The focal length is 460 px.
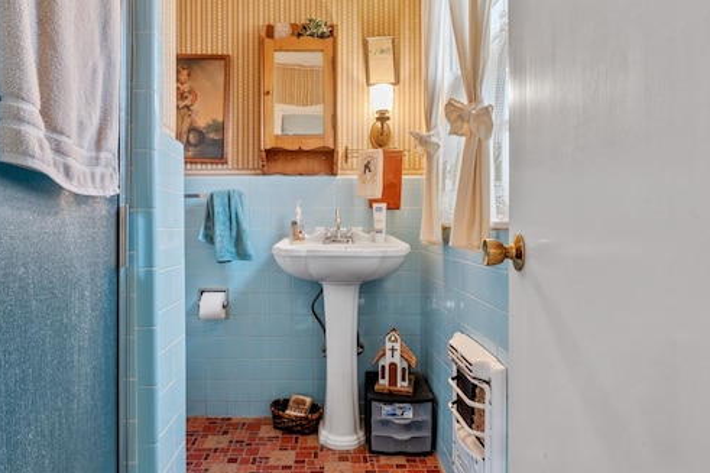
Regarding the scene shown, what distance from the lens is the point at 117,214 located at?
119 centimetres

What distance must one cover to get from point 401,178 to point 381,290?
0.60 m

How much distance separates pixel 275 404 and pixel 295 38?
195cm

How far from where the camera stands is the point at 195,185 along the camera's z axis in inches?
94.5

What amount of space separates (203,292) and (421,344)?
3.91 ft

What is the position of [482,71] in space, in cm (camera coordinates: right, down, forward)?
(41, -53, 151)

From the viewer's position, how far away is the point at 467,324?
1660 millimetres

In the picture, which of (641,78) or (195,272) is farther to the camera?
(195,272)

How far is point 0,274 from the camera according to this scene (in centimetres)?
76

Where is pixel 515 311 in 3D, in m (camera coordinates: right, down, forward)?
(0.25, 0.12, 0.74)

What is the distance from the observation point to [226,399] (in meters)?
2.42

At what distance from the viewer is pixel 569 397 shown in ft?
1.83

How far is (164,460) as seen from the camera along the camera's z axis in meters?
1.29

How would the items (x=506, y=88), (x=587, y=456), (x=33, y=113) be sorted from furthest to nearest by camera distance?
(x=506, y=88), (x=33, y=113), (x=587, y=456)

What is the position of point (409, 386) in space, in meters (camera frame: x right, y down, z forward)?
(0.25, 0.70, 2.14)

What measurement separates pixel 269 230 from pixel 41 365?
160cm

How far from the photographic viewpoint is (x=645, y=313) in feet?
1.39

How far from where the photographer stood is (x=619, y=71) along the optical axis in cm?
46

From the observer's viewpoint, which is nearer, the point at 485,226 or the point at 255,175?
the point at 485,226

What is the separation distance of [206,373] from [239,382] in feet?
0.61

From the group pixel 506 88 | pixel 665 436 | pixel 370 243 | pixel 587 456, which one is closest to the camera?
pixel 665 436

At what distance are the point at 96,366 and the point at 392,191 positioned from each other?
165 centimetres
